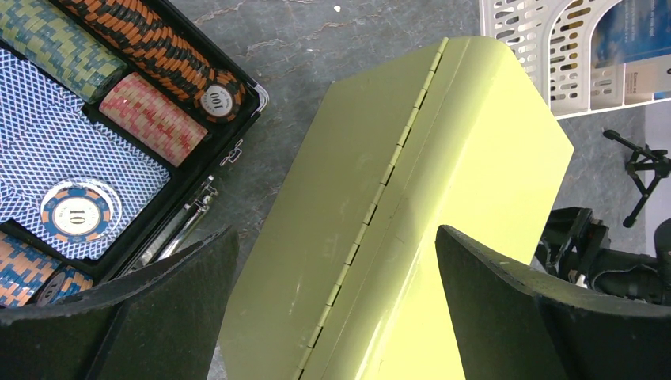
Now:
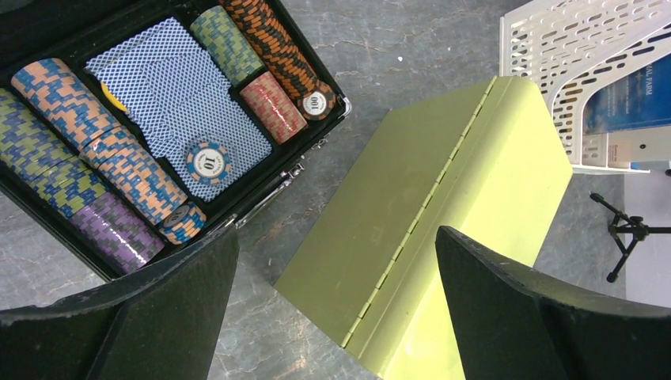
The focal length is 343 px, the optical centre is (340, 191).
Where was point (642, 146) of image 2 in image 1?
[670, 70]
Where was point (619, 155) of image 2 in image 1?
[639, 85]
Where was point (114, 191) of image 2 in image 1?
out of view
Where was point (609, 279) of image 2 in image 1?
[626, 224]
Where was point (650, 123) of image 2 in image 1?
out of view
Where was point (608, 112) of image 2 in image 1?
[626, 35]
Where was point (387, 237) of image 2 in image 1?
[308, 301]
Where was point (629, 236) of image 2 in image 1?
[650, 173]
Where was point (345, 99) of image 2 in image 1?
[257, 87]
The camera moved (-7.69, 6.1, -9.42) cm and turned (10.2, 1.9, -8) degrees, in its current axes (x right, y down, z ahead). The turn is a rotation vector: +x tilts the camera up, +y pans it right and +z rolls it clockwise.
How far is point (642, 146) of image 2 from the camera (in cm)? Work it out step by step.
In image 1: (670, 70)
Lens distortion: small
Corrected for the turn = (670, 70) rotated by (-10.2, -1.9, 8) degrees = (647, 180)
Shift in y = 180 - 146 = 34 px
Pixels from centre = 180 - 191 = -11 px
Depth = (focal length · move down - pixels from centre · move ahead) / shift = (343 · 6.1 - (-11) · (-9.42)) / 34 = (2092.3 - 103.62) / 34 = 1988.68 / 34 = 58.5 cm
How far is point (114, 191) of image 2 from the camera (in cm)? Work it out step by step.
In image 1: out of view, so can't triangulate
Depth ≈ 29.9 cm
